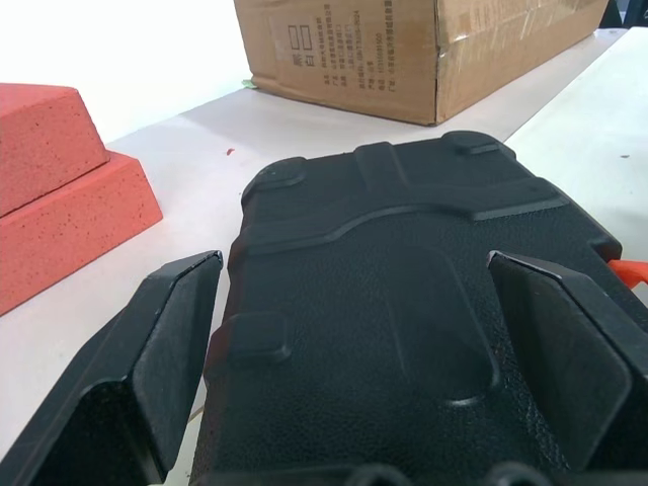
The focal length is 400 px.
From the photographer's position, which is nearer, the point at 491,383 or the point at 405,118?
the point at 491,383

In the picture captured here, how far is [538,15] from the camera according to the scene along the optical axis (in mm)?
416

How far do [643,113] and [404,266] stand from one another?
0.334 metres

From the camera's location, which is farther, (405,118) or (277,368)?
(405,118)

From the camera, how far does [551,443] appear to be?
78mm

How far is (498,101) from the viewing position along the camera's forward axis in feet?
1.281

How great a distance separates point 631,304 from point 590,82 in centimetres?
40.5

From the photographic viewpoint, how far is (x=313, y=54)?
0.417 meters

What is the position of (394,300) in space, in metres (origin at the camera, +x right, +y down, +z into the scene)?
(0.021, 0.016, 0.119)

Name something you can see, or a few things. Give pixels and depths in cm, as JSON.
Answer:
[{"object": "textured lid", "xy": [385, 303], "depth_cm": 11.9}]

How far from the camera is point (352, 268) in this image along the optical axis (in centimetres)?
13.4

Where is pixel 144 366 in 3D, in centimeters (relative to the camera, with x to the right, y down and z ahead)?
(-2.7, 1.9, 6.1)

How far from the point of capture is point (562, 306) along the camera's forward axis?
0.073 metres

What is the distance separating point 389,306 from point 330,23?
0.351 m

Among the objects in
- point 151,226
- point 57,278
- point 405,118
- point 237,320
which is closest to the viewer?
point 237,320

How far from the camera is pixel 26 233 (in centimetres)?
22.2

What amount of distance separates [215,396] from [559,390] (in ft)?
0.262

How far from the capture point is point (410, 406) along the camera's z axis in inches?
3.64
